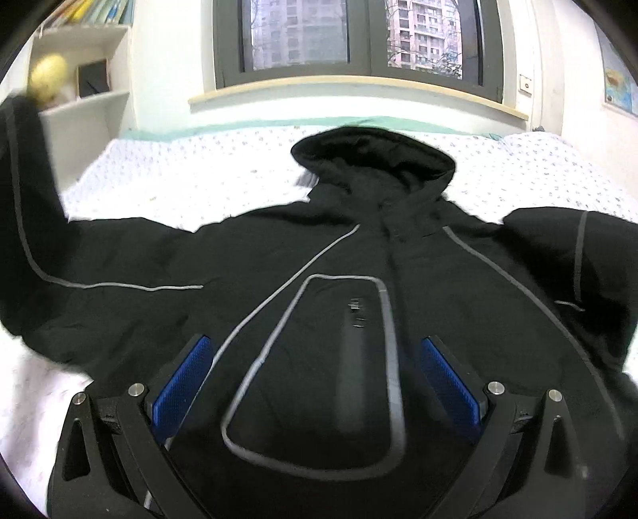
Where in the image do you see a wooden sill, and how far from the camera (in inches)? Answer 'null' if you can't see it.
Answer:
x=359, y=80, 24 inches
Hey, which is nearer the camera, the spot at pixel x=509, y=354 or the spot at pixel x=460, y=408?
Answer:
the spot at pixel x=460, y=408
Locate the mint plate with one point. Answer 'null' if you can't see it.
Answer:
null
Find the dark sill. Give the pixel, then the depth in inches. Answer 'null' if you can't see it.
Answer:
null
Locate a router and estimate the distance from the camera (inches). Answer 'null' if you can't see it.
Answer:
null
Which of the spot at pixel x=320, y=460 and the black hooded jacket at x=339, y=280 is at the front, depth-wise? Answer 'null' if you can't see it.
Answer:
the spot at pixel x=320, y=460
